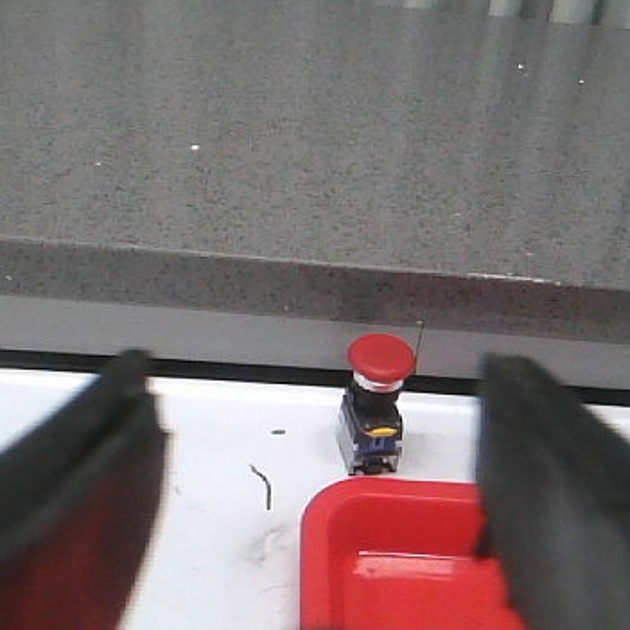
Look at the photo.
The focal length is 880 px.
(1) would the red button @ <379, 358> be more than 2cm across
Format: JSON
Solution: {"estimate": true}
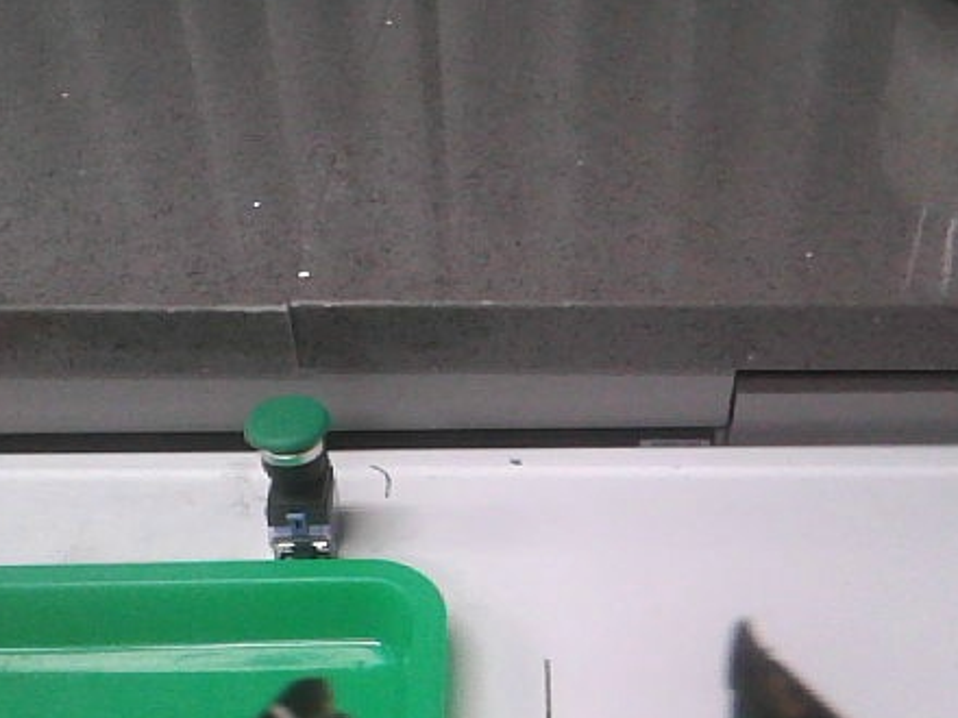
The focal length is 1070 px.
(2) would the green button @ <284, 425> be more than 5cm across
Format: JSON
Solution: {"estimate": false}
